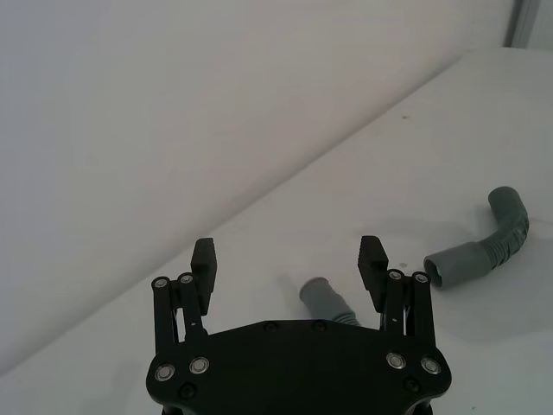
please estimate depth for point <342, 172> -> 37.3 cm.
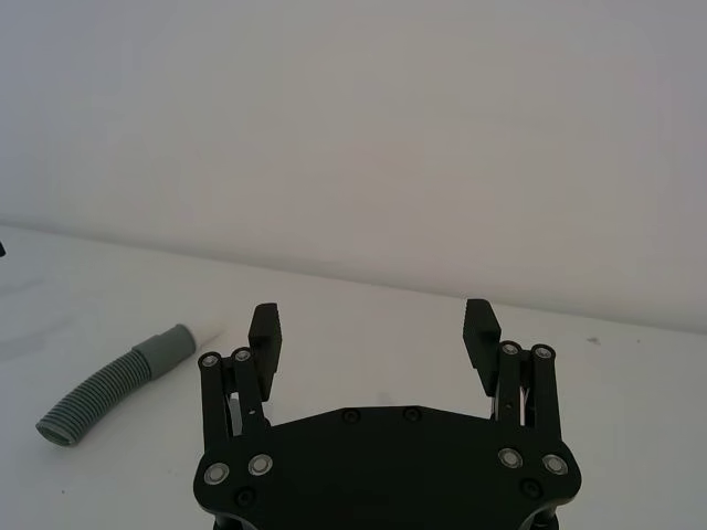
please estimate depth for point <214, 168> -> 47.1 cm.
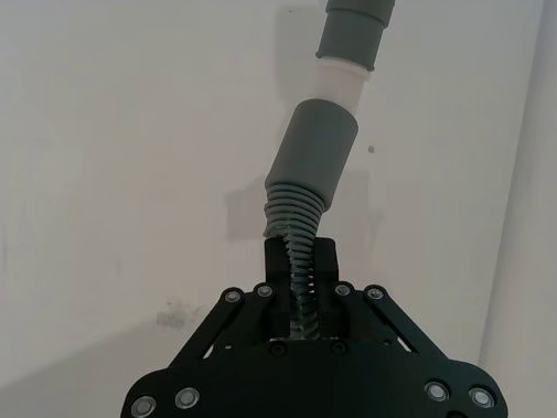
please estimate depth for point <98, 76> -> 25.1 cm.
